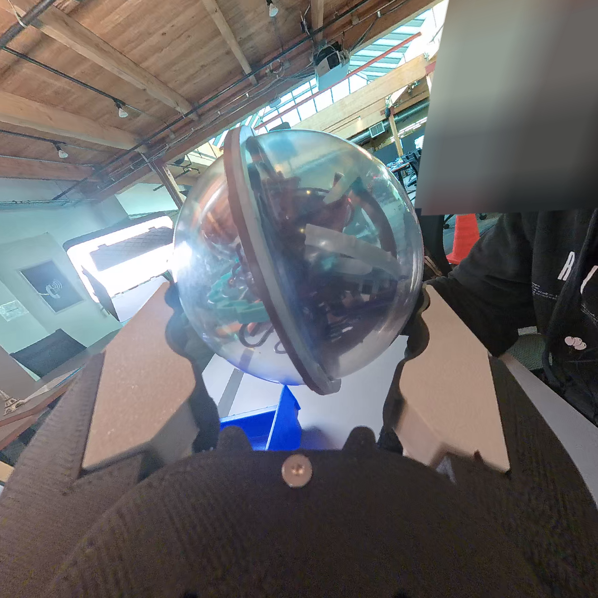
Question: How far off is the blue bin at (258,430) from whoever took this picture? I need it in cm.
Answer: About 47.5 centimeters

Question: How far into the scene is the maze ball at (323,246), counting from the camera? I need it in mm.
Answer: About 97 millimeters

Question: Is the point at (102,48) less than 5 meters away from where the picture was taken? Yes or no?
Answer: Yes

